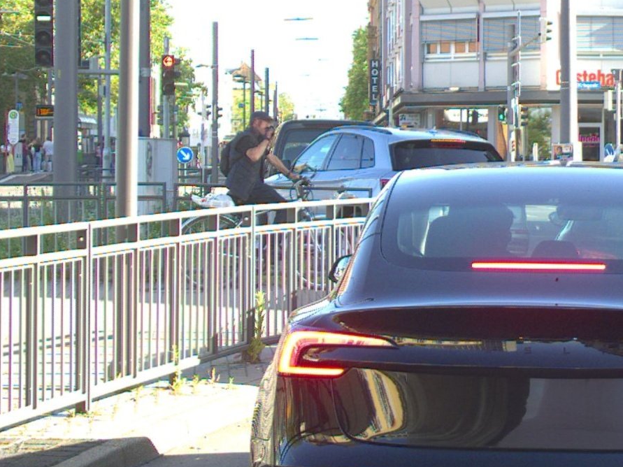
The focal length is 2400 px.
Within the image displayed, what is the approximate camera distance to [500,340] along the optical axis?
6.82 meters

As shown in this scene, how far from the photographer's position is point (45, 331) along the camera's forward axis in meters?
11.1

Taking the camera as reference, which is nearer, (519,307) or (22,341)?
(519,307)

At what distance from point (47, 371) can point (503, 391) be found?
452 centimetres

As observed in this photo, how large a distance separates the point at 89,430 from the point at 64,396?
279 millimetres

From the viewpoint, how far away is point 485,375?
6.95 meters

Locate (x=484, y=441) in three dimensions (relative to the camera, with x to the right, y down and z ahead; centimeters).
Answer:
(50, 59, 687)

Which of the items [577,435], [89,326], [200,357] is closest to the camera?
[577,435]

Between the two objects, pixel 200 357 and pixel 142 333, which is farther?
pixel 200 357

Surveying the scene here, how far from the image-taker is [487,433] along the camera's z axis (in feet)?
22.5

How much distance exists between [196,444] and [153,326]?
106 centimetres

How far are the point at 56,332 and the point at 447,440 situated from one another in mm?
4666

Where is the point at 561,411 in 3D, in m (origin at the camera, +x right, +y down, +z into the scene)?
(0.71, 0.50, 6.82)

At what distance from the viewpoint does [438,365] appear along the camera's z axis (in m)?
6.93

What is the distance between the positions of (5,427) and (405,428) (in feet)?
12.9

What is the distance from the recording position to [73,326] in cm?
1142

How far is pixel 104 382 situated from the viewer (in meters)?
11.7

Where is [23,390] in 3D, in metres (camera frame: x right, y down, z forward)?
(-1.27, 0.69, 10.73)

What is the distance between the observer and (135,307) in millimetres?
12351

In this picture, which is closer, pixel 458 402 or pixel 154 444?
pixel 458 402

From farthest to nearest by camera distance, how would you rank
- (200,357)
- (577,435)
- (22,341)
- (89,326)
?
(200,357) → (89,326) → (22,341) → (577,435)

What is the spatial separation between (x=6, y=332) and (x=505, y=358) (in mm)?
4080

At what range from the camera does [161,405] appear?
494 inches
